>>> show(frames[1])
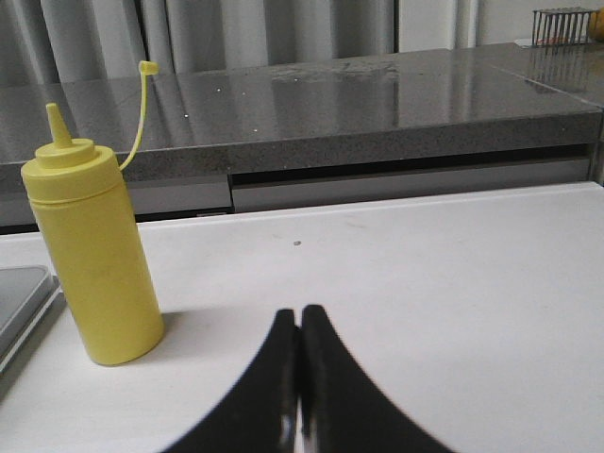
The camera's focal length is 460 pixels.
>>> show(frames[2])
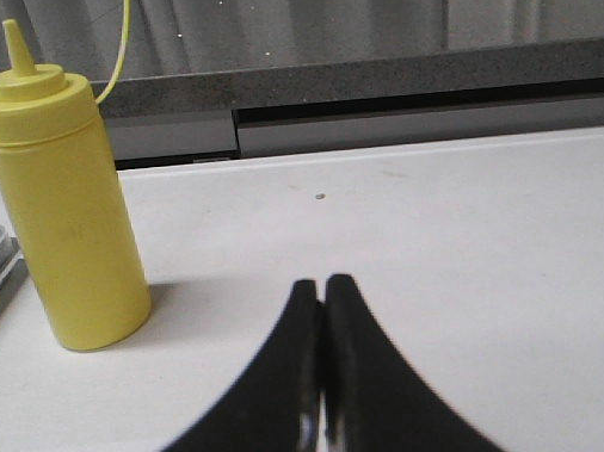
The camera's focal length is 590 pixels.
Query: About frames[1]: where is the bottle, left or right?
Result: left
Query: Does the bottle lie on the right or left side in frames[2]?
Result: left
